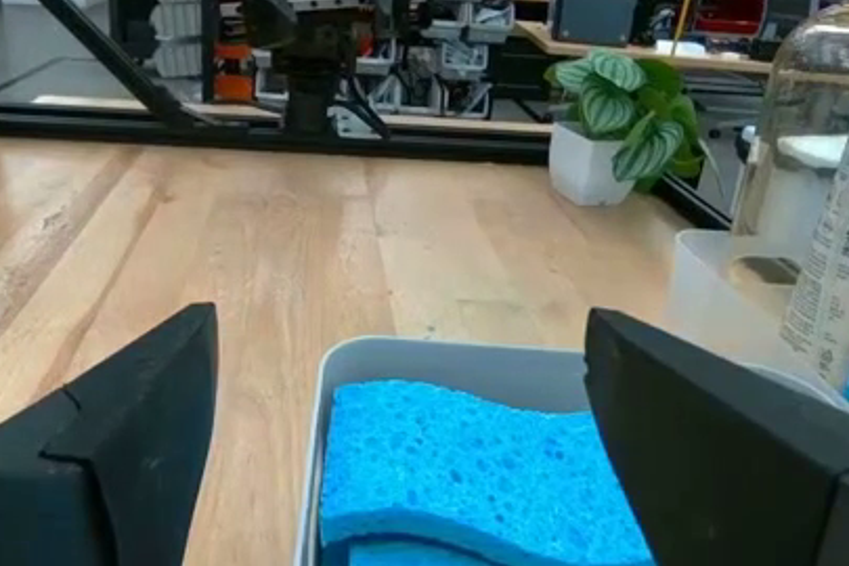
Query: Along the approach direction, how far is the blue sponge at pixel (472,474) past the fingertips (m)? Reply in plain English.
Result: Close to 0.078 meters.
Query: How much do I need to move up or down, in my own frame, to center the gripper on the blue sponge at pixel (472,474) (m)? Reply in plain English.
Result: Just 0.096 meters down.
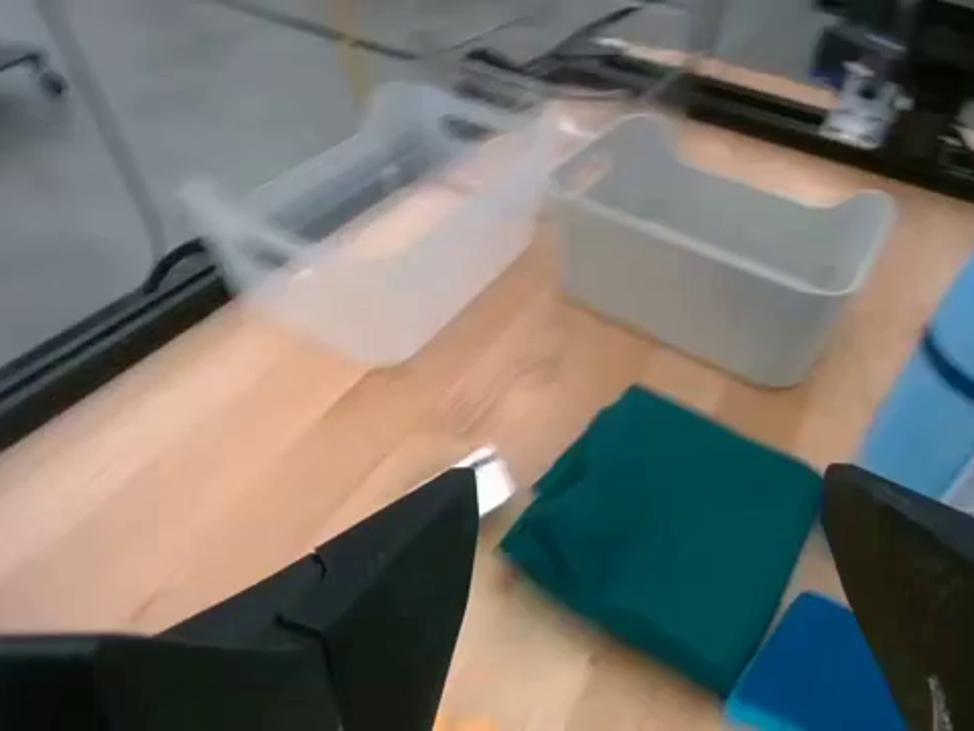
Query: Along the approach direction, how far is the teal cloth at pixel (658,530) past the fingertips (m)? Reply in plain English.
Result: Close to 0.166 meters.
Query: How much do I need to move up or down, in my own frame, to center the gripper on the teal cloth at pixel (658,530) (m)? Reply in plain English.
Result: Just 0.118 meters down.
